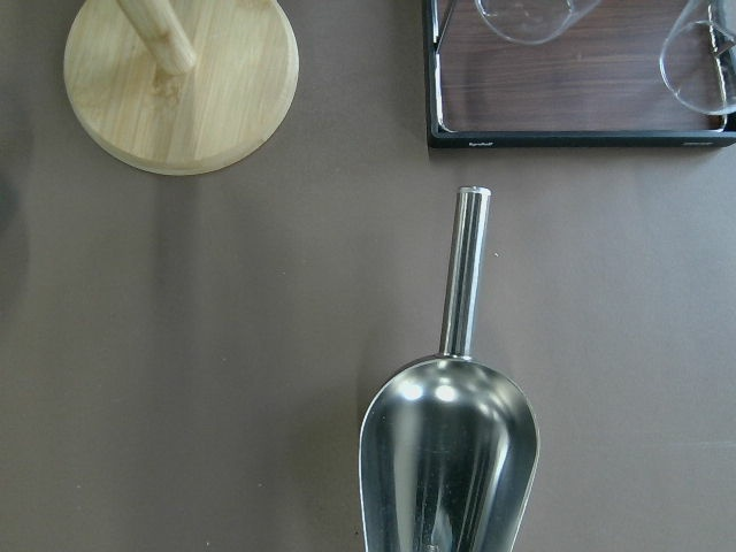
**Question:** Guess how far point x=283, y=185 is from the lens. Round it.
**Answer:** approximately 0.34 m

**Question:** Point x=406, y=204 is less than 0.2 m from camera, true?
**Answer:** no

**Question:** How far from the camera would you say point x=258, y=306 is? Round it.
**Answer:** approximately 0.33 m

